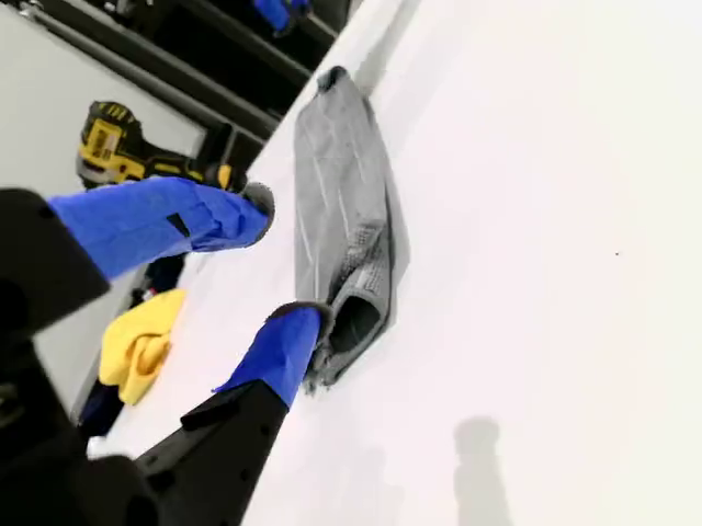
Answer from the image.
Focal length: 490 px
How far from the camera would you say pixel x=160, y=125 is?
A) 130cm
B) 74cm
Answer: A
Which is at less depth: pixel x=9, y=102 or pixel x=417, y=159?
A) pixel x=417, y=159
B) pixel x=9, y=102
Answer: A
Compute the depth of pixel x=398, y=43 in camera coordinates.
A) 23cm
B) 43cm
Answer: B
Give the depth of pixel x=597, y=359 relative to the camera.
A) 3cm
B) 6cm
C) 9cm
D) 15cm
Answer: D
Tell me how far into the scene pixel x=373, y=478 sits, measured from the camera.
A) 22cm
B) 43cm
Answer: A
